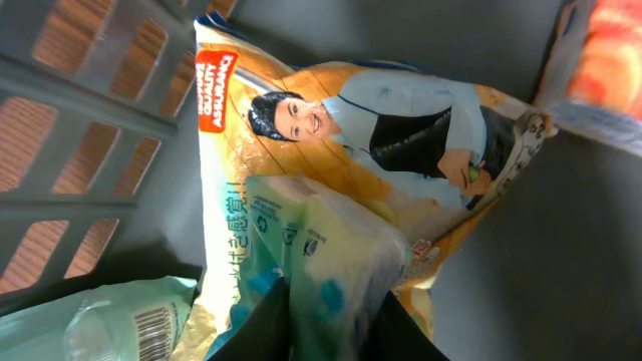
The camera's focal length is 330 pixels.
axial distance tip to the teal packet at column 116, row 321: 0.01 m
forward fingertip travel left to the black barcode: 0.02 m
up-down alignment to the black barcode, tool frame: down by 0.03 m
